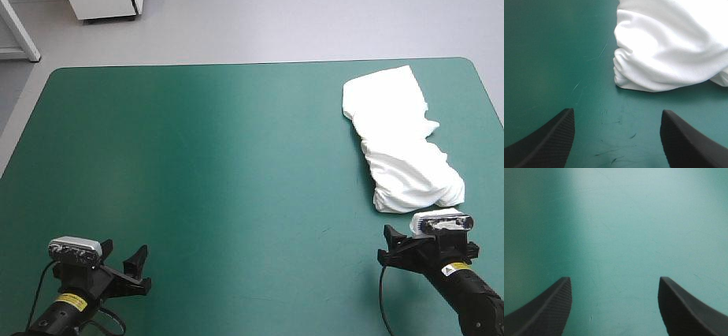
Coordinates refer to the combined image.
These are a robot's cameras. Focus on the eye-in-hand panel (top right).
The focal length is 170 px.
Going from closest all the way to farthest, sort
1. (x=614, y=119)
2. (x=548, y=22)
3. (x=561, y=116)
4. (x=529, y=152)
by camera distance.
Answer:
(x=529, y=152), (x=561, y=116), (x=614, y=119), (x=548, y=22)

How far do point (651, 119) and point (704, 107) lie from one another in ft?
0.22

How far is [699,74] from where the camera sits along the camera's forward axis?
17.1cm

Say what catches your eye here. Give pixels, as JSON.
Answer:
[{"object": "T-shirt", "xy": [672, 45]}]

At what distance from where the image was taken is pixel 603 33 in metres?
0.29

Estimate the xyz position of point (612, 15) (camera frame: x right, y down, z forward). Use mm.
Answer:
(-5, -110, 317)

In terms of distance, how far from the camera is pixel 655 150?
18.5 centimetres

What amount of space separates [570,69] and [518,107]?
0.08 meters

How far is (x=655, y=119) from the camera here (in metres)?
0.20

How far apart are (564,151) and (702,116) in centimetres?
16.5

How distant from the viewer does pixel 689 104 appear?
8.34 inches

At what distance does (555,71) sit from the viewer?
0.833 feet

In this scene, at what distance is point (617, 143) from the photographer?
0.633 ft

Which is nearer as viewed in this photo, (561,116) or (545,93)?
(561,116)

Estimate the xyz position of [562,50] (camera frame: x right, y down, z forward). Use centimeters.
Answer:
(-8.5, -4.0, 27.6)

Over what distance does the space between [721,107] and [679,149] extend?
0.489ft

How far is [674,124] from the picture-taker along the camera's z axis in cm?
9.7
